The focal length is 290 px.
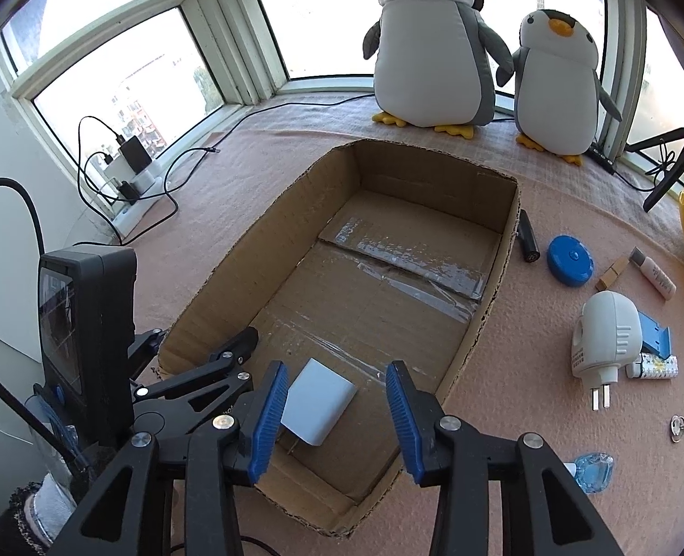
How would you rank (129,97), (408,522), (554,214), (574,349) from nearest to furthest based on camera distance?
(408,522) → (574,349) → (554,214) → (129,97)

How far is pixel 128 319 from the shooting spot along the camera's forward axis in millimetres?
91

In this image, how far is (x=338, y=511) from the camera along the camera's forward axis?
0.402 feet

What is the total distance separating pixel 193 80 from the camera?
18.19 inches

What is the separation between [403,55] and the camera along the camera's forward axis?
28.4cm

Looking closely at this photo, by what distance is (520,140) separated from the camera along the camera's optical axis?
30.8 centimetres

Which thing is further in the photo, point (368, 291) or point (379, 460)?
point (368, 291)

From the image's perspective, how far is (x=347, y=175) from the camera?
0.898 ft

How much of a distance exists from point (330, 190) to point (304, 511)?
0.832 ft

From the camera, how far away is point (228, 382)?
142 millimetres

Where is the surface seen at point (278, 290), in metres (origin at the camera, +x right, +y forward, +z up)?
(-0.055, 0.247, -0.011)

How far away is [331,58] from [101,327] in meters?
0.623

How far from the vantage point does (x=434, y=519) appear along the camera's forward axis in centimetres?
12.8

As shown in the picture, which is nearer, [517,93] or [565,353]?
[565,353]

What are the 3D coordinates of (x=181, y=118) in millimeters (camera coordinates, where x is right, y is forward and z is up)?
(-349, 485, 358)

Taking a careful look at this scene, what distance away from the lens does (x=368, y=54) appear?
335mm

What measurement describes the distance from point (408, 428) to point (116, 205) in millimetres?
563

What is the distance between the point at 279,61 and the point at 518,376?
71.7 centimetres

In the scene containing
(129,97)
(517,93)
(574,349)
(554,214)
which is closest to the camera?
(574,349)

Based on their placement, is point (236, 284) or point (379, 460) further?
point (236, 284)

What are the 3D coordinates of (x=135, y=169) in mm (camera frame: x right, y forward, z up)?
(-365, 385, 200)

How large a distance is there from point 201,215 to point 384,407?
329mm

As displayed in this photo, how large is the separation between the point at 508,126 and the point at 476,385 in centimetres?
38.6
